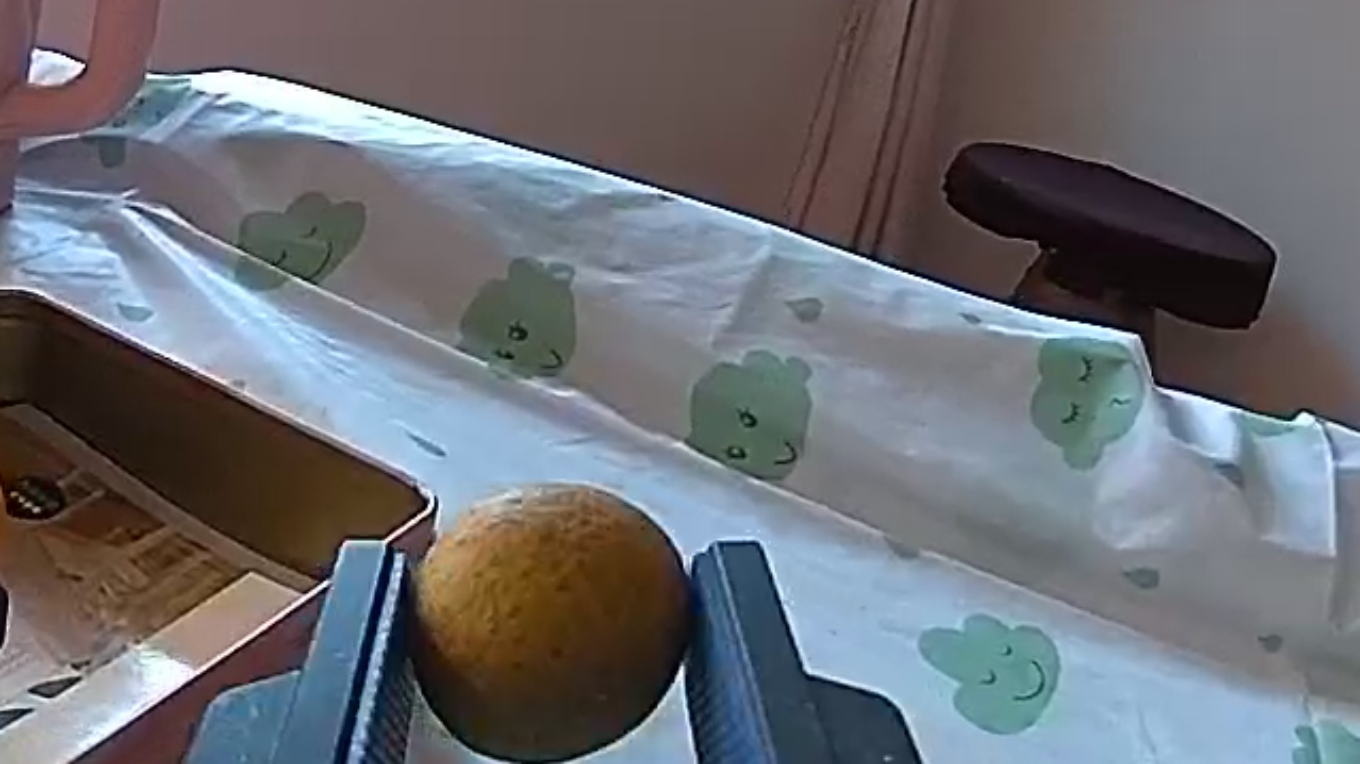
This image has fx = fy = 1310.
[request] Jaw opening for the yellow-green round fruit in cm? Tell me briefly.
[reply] Looks like 2.4cm.
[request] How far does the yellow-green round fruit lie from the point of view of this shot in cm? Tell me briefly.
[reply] It's roughly 10.9cm from the lens.
